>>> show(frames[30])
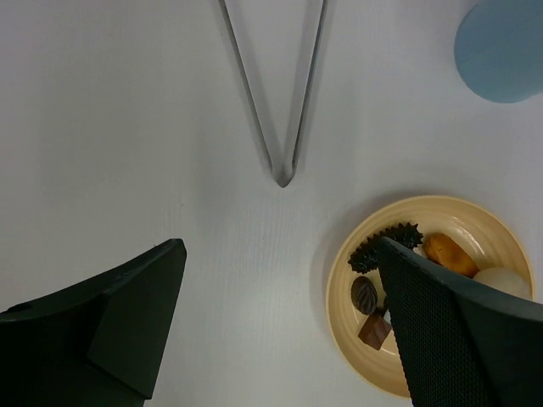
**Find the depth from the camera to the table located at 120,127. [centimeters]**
32.6cm.

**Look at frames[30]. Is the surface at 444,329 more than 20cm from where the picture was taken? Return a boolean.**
False

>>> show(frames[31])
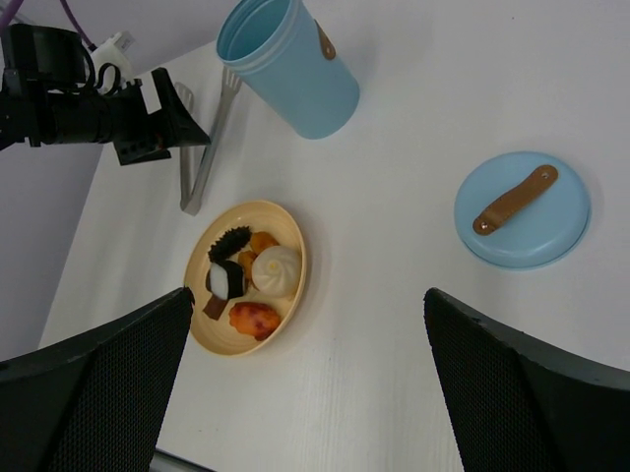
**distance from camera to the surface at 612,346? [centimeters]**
28.6cm.

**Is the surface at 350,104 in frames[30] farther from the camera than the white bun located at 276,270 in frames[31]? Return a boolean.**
False

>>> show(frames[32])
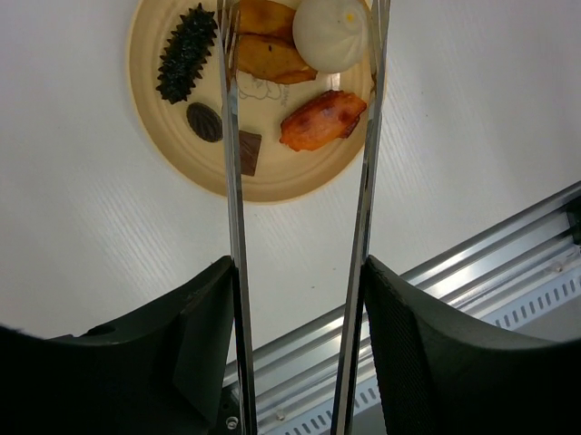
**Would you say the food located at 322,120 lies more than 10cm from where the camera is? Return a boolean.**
True

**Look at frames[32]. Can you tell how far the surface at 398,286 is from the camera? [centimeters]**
10.6cm.

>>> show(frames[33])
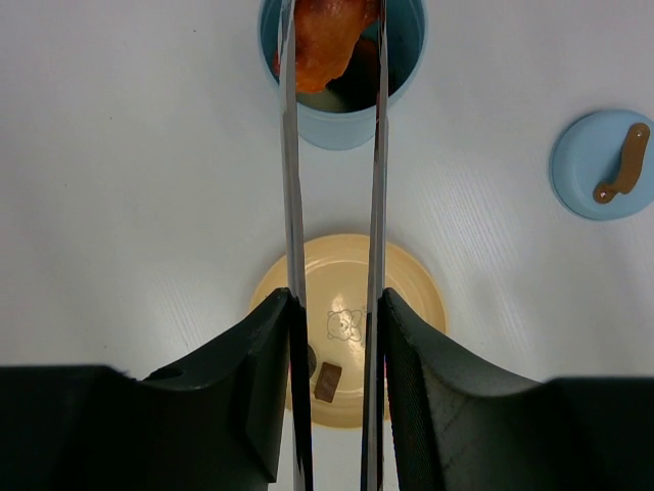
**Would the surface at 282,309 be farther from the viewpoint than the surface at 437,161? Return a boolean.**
False

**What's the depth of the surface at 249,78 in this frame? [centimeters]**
39.2cm.

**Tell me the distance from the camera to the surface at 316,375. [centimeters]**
41.8cm.

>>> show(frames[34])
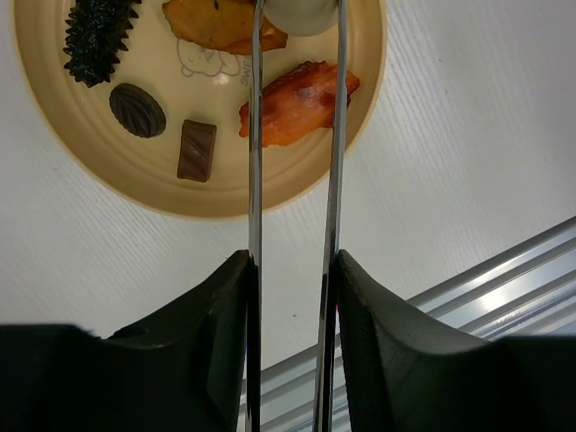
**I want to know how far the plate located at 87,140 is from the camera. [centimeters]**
23.0cm.

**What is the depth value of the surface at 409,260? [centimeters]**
29.8cm.

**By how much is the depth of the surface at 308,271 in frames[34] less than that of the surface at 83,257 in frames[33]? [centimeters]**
11.7cm.

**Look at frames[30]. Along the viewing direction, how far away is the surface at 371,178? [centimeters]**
32.8cm.

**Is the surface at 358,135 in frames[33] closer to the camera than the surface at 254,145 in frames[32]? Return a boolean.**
False

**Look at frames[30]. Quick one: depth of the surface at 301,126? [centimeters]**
32.5cm.

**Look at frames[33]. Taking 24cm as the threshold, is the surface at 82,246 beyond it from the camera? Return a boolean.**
True

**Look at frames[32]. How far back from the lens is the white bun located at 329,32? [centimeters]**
24.9cm.

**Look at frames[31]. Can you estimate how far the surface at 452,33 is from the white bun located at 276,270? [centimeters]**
34.9cm.

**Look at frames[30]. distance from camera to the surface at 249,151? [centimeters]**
32.7cm.

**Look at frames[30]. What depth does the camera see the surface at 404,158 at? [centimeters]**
32.7cm.

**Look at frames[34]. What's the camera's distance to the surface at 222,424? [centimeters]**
9.1cm.

